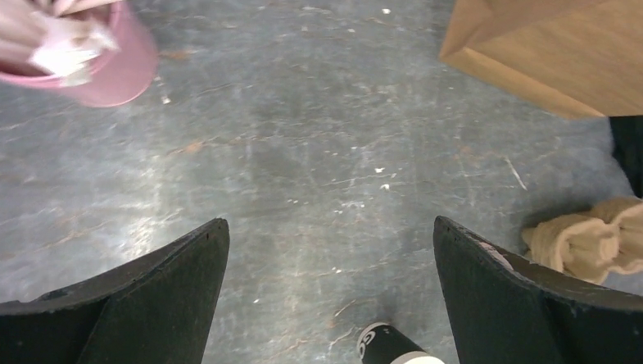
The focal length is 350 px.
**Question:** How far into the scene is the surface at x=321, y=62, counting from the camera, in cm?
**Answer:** Looks like 43.2 cm.

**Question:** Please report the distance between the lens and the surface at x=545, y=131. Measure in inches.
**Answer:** About 21.3 in.

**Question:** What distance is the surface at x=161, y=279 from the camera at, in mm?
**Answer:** Around 93 mm.

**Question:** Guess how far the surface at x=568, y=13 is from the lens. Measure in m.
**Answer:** I'd estimate 0.296 m.

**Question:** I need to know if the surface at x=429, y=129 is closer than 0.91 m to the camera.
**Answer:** Yes.

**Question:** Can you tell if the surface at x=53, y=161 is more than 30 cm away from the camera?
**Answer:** Yes.

